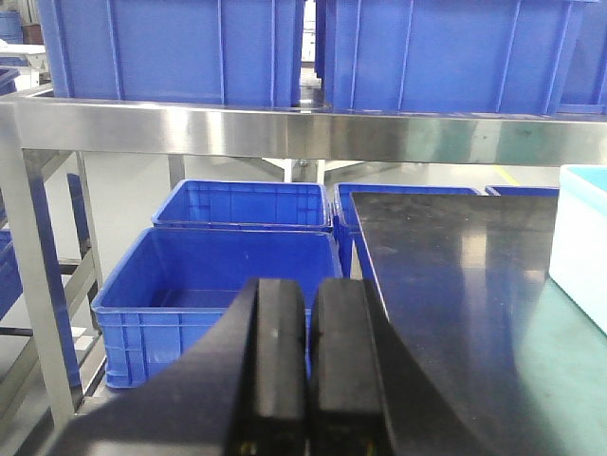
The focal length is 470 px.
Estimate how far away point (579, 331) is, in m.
0.359
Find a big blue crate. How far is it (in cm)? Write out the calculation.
Position in the image: (191, 51)
Opposite edges: (47, 53), (300, 53)
Apparent size = 300 - 47 = 253 px
Physical size ~ 32.6 cm
Distance from the camera = focal length * physical size / apparent size = 470 * 32.6 / 253 = 60.6 cm
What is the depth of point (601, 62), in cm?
68.3
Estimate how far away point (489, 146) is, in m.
0.601
